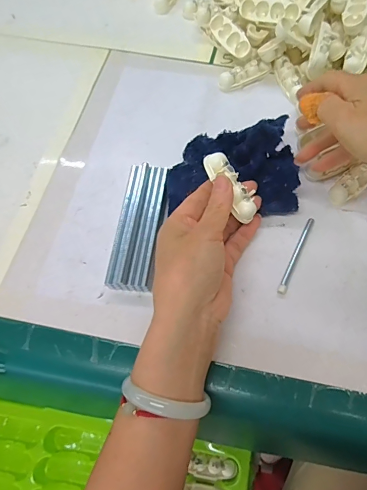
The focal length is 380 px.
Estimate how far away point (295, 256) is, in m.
0.33
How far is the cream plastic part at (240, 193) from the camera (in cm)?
30.8
